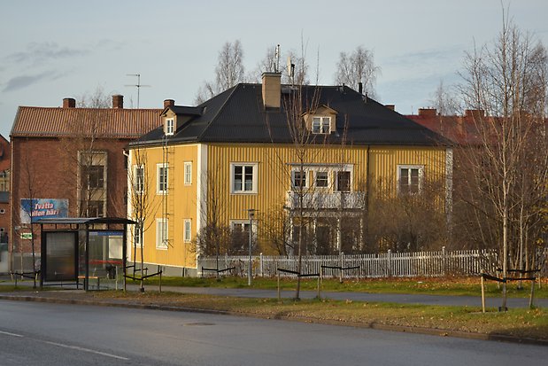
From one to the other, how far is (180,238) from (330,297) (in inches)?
943

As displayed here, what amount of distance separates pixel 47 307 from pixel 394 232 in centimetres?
2120

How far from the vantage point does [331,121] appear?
171ft

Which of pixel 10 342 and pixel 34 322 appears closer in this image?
pixel 10 342

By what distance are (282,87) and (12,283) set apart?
64.6 ft

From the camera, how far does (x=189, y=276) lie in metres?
50.5

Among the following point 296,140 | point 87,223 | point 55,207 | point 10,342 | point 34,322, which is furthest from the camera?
point 55,207

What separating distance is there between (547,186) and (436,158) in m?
31.3

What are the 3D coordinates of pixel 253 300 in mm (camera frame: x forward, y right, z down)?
(27594, -610, 3530)

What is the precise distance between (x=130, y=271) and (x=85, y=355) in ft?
141

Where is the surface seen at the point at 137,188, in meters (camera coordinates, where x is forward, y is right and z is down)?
(48.12, -7.13, 0.28)

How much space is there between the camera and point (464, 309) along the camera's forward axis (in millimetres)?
21844

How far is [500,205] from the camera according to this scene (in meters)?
25.8

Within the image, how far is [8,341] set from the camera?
58.0 ft

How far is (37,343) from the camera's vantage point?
1730 cm

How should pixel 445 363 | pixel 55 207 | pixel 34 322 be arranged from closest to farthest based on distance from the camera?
pixel 445 363
pixel 34 322
pixel 55 207

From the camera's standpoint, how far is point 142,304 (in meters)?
28.1

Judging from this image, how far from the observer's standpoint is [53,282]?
127ft

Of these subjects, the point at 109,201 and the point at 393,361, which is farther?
the point at 109,201

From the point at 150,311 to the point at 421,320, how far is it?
928 cm

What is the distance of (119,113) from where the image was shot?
7956 centimetres

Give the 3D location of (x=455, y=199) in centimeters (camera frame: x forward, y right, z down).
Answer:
(4106, 810, 75)

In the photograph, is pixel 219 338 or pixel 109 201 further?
pixel 109 201
